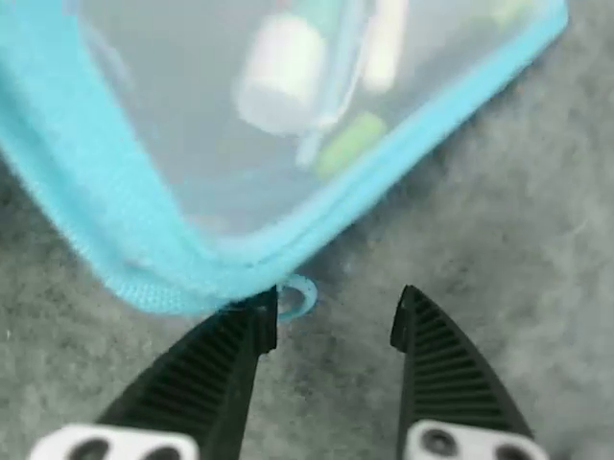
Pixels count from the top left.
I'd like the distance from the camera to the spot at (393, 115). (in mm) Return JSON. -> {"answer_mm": 184}
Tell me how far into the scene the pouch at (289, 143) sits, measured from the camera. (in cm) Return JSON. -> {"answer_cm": 17}
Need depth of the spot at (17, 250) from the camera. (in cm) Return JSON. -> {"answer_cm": 14}
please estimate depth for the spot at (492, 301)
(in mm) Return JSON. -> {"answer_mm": 174}
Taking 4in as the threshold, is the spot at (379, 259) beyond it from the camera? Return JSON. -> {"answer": true}
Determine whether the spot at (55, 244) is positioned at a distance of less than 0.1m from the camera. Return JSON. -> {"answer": false}
